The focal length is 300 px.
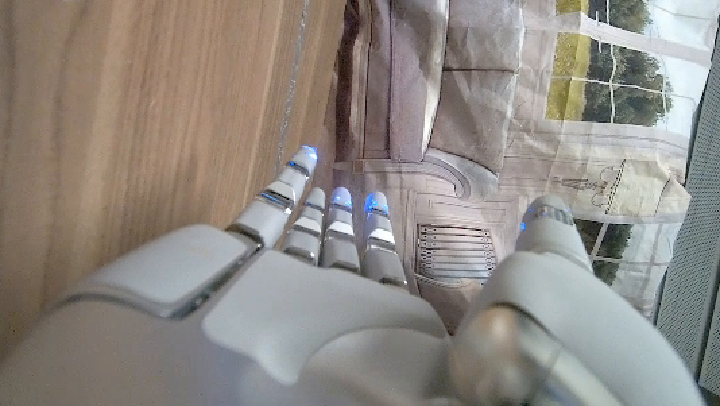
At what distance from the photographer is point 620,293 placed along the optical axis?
2.185 feet

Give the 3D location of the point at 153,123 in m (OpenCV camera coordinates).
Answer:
(-0.110, -0.040, 0.167)

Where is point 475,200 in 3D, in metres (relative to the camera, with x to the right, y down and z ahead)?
(0.252, -0.006, 0.645)

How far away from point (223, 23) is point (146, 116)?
90mm

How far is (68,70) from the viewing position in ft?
0.39

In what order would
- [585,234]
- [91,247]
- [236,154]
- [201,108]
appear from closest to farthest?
[91,247]
[201,108]
[236,154]
[585,234]

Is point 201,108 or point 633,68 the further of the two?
point 633,68

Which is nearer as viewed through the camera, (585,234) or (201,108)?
(201,108)

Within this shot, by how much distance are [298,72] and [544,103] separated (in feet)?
1.57

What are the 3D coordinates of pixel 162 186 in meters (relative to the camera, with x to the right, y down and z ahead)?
(-0.116, -0.009, 0.185)

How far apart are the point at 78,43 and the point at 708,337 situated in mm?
1867

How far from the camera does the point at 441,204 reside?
60.0 centimetres

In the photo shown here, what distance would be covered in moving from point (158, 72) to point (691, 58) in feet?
3.14

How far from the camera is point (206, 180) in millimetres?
232

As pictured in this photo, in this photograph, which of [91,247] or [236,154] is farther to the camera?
[236,154]

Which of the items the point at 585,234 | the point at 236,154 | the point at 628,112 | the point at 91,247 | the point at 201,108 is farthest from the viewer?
the point at 585,234

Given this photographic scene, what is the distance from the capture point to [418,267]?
0.60 metres

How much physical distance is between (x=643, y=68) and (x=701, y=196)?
1.00m

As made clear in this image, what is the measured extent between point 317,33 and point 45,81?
1.302ft

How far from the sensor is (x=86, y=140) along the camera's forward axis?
13.3 cm

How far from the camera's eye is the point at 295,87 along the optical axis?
0.40 metres

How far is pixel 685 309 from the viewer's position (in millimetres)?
1163

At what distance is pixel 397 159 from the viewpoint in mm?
590
